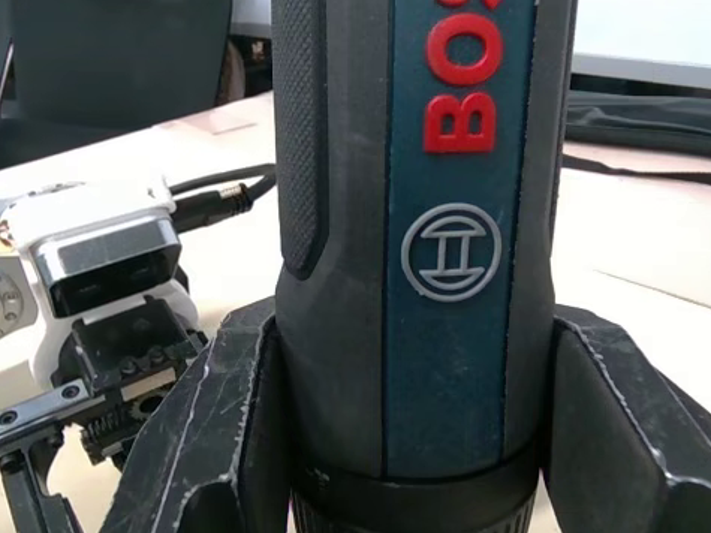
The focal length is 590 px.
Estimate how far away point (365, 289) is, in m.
0.066
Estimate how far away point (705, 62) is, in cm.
70.5
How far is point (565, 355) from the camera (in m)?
0.076
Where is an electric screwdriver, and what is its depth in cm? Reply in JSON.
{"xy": [422, 8], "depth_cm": 6.0}
